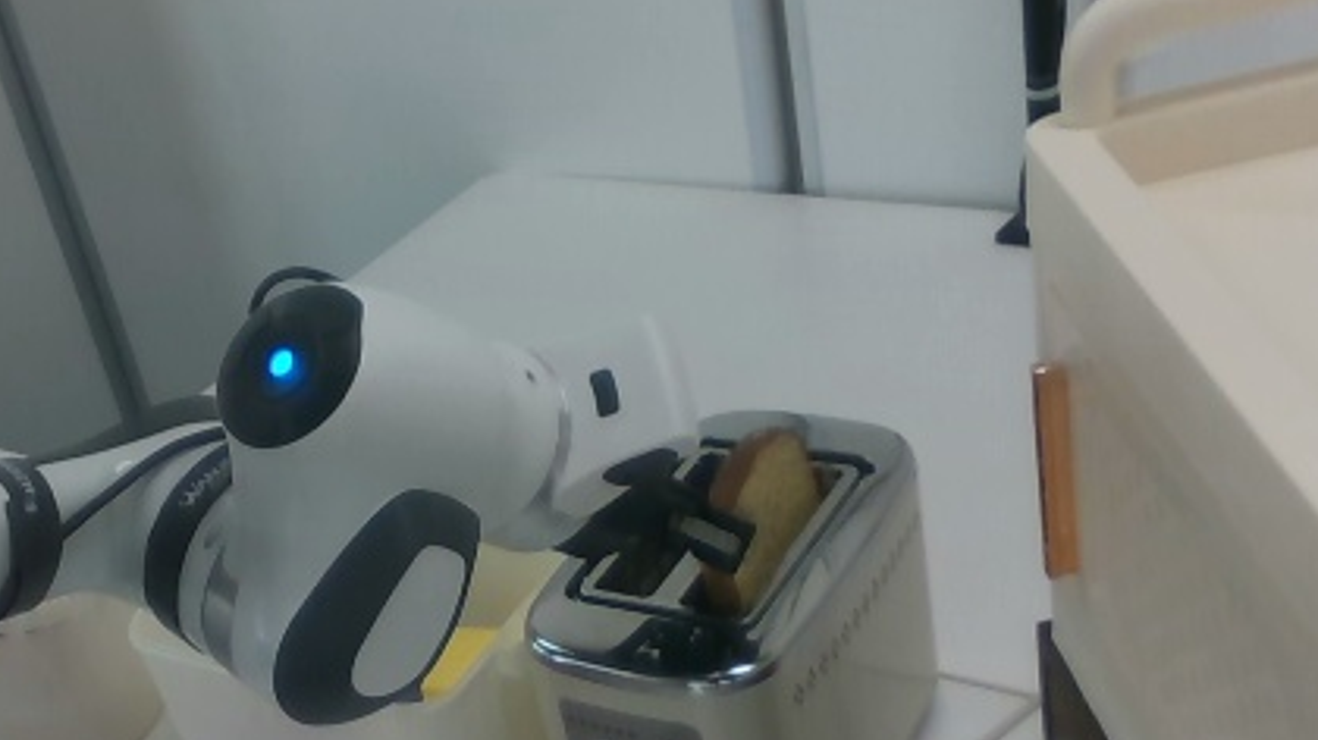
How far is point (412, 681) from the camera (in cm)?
79.6
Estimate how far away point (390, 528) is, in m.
0.755
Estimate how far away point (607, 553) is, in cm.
90.1
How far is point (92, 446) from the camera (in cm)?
82.2
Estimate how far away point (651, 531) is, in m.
0.902
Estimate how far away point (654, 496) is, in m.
0.892
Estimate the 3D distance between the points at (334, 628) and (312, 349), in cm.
11.1
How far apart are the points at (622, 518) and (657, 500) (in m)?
0.024
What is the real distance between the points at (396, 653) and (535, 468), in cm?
10.1
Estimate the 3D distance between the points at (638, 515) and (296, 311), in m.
0.222
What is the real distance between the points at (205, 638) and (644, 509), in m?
0.222
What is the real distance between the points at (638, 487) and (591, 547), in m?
0.036
